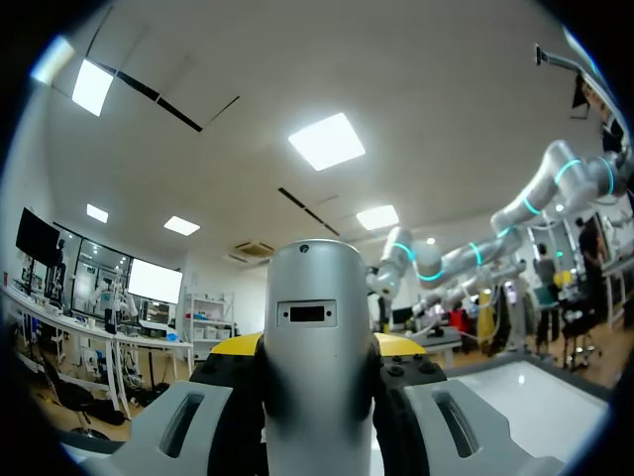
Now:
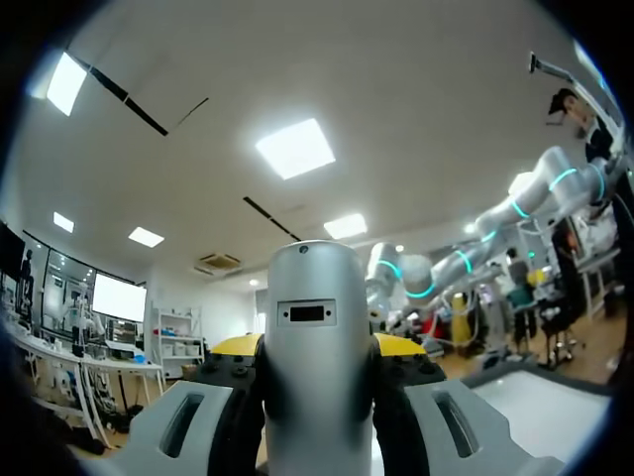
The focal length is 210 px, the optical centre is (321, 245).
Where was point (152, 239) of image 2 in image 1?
[187, 228]
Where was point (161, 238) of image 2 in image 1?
[197, 227]
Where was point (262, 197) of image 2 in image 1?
[296, 188]
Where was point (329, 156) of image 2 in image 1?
[359, 148]
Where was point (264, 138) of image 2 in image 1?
[297, 132]
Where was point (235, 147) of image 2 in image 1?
[268, 141]
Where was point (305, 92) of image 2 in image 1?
[333, 88]
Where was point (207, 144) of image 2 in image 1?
[241, 138]
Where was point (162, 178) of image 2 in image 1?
[198, 170]
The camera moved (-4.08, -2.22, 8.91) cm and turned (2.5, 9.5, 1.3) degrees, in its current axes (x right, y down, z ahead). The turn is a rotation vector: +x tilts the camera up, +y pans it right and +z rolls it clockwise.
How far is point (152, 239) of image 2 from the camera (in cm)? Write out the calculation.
Match in image 1: (187, 228)
Lens distortion: too large to triangulate
Estimated depth ≈ 275.6 cm
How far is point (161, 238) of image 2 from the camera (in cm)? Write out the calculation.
Match in image 1: (197, 227)
Lens distortion: too large to triangulate
Estimated depth ≈ 281.1 cm
